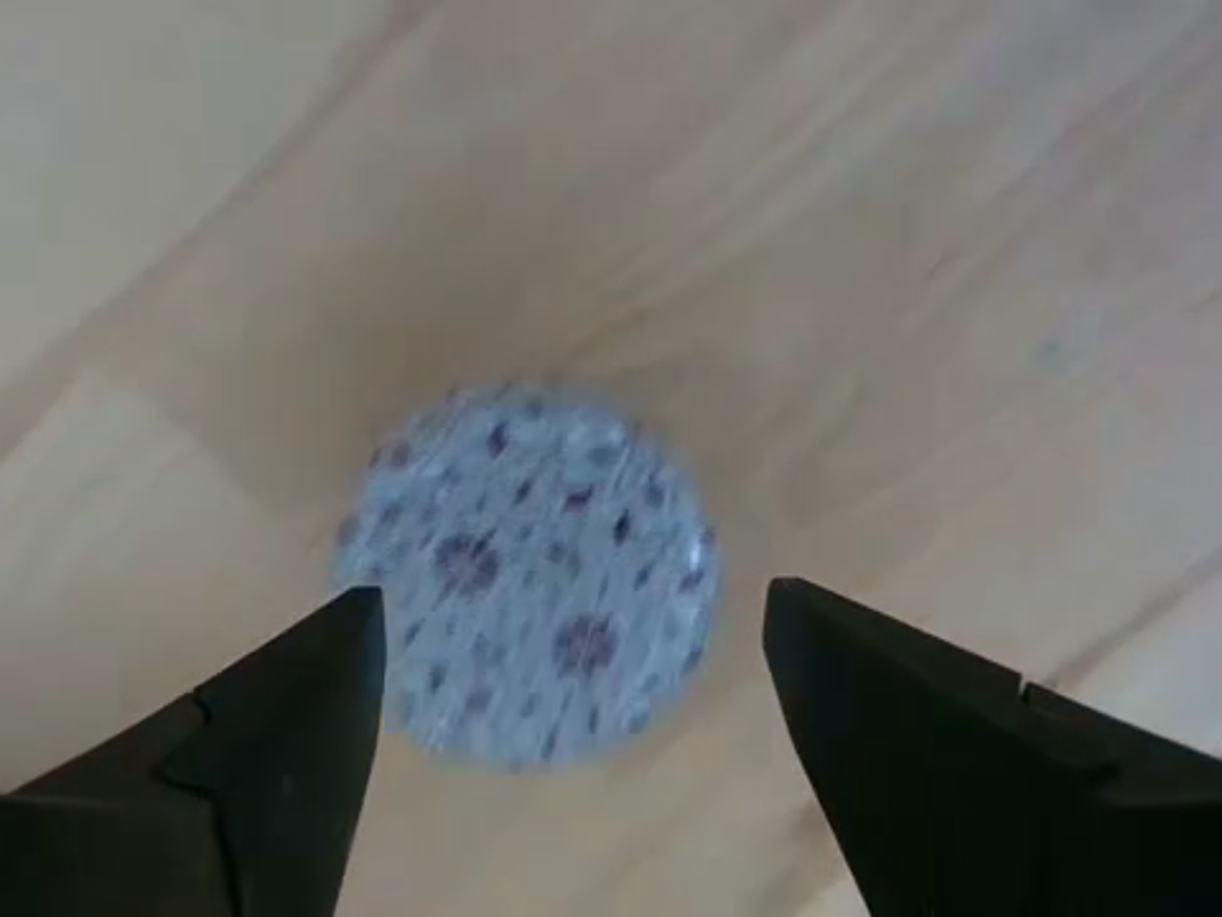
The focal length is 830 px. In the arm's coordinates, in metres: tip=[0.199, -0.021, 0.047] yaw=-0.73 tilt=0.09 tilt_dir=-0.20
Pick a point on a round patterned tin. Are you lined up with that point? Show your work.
Round patterned tin: pixel (528, 536)
Going straight down, the gripper lands at: (549, 553)
Offset right in the image ≈ -0.004 m
Offset up in the image ≈ 0.003 m
Image right, in the arm's axes = (cos(yaw), sin(yaw)) = (cos(-0.73), sin(-0.73)) = (0.745, -0.667)
Image up, in the arm's axes = (-sin(yaw), cos(yaw)) = (0.667, 0.745)
Move = offset right × image right + offset up × image up = -0.004 × (0.745, -0.667) + 0.003 × (0.667, 0.745) = (-0.001, 0.005) m
Target = tip + move = (0.199, -0.021) + (-0.001, 0.005) = (0.198, -0.016) m
Distance to move = √((-0.001)² + 0.005²) = 0.005 m
Lined up (within 0.02 m)? 0.005 < 0.02, so yes
